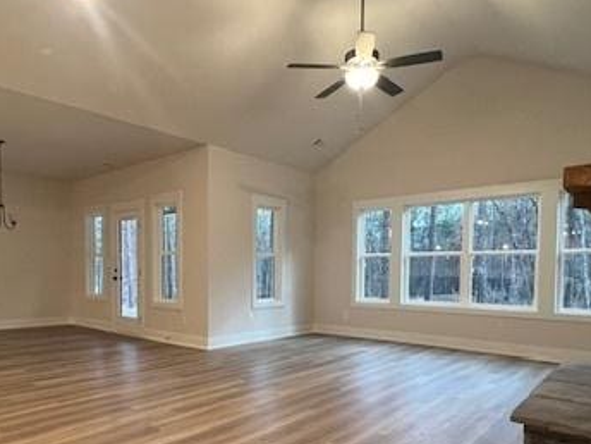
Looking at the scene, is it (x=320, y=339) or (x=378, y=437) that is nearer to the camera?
(x=378, y=437)

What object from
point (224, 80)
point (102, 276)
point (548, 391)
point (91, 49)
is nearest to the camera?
point (548, 391)

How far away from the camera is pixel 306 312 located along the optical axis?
706 cm

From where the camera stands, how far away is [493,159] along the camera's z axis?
5.73 metres

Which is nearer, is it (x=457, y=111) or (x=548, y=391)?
(x=548, y=391)

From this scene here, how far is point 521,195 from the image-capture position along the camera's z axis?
217 inches

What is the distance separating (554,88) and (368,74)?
2988 mm

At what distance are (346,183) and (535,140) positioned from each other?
250 centimetres

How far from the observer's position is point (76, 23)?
368cm

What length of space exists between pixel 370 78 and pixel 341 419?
2.50 m

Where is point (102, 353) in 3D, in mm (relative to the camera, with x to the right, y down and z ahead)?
(-2327, 1595, 5008)

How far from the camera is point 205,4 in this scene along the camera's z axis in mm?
3903

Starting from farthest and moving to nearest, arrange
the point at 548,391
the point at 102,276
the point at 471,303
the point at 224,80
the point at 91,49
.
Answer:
the point at 102,276, the point at 471,303, the point at 224,80, the point at 91,49, the point at 548,391

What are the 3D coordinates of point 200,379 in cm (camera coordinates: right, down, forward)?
(-88, 146, 386)

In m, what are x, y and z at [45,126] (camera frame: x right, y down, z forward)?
(-2.85, -1.04, 5.09)

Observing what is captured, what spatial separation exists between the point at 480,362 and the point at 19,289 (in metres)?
7.08

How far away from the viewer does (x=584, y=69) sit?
5077mm

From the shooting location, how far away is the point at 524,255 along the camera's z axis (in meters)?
5.47

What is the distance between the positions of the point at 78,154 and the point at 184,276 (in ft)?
7.42

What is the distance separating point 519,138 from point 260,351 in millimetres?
3970

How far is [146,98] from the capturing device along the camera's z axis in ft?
15.7

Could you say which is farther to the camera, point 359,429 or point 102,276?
point 102,276

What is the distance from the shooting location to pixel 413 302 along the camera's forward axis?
20.4 ft
